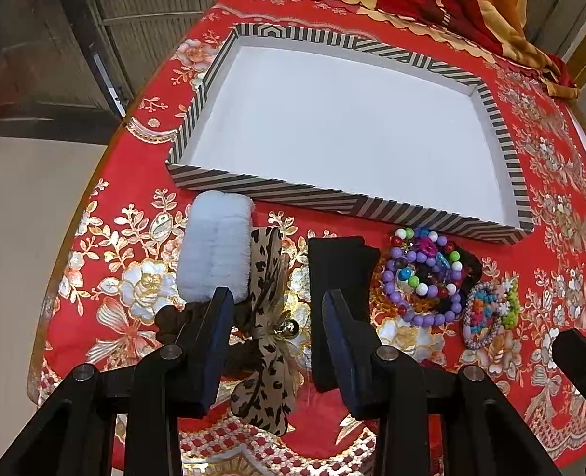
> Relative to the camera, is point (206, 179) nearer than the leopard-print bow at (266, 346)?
No
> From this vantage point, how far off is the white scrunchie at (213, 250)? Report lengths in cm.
Looks like 18.9 cm.
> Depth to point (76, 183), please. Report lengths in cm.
Estimated at 111.5 cm.
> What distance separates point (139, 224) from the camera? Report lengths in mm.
229 mm.
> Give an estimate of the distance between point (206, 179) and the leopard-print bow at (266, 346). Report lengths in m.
Straight line: 0.129 m.
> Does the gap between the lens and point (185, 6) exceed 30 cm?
Yes
